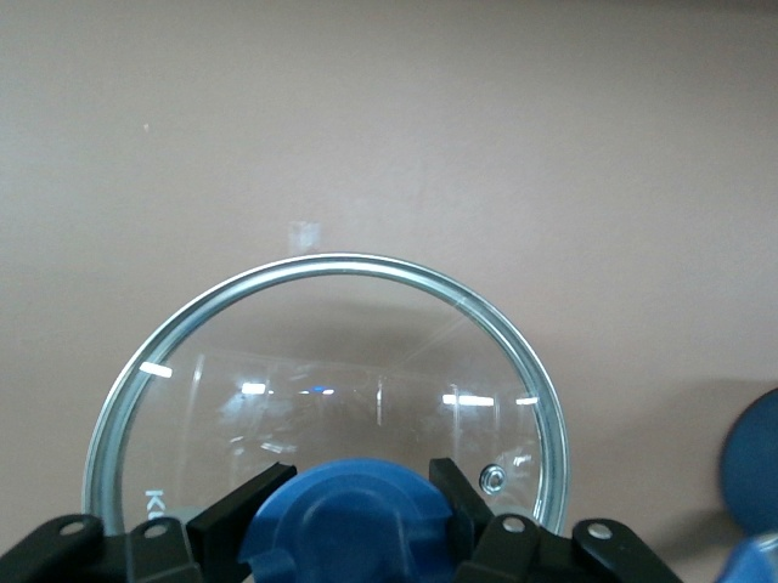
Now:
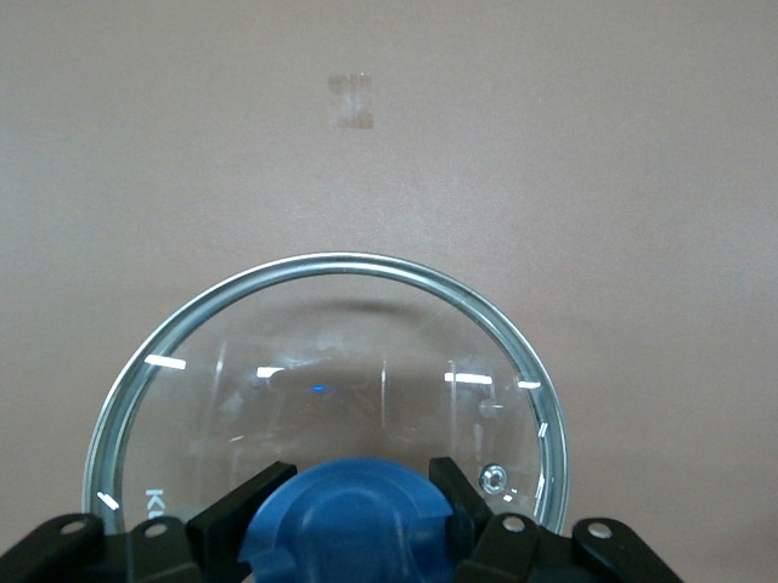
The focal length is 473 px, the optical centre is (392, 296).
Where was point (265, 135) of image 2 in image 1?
[245, 263]
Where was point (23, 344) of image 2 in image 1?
[99, 386]
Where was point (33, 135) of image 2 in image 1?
[103, 259]
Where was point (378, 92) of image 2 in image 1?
[317, 237]
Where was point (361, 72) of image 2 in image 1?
[307, 223]
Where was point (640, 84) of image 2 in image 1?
[489, 235]
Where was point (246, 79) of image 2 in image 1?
[234, 226]
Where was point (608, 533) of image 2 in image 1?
on the gripper
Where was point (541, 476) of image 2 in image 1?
moved
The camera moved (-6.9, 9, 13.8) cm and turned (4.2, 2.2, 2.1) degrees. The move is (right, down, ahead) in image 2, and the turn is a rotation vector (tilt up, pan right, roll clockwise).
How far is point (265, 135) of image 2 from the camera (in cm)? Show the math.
In image 1: (245, 263)
Lens distortion: small
Without the rotation = (245, 263) rotated by (-4.2, -2.2, -2.1) degrees = (225, 303)
Disparity in y = 303 - 135 = 168 px
Pixels from centre = 303 - 296 = 7 px
Depth = (focal length * move down - pixels from centre * move ahead) / disparity = (473 * 9 - 7 * 13.8) / 168 = (4257 - 96.6) / 168 = 4160.4 / 168 = 24.8 cm
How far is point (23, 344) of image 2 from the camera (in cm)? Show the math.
In image 1: (99, 386)
Lens distortion: small
Without the rotation = (99, 386) rotated by (-4.2, -2.2, -2.1) degrees = (72, 437)
Disparity in y = 437 - 344 = 93 px
Pixels from centre = 437 - 296 = 141 px
Depth = (focal length * move down - pixels from centre * move ahead) / disparity = (473 * 9 - 141 * 13.8) / 93 = (4257 - 1945.8) / 93 = 2311.2 / 93 = 24.9 cm
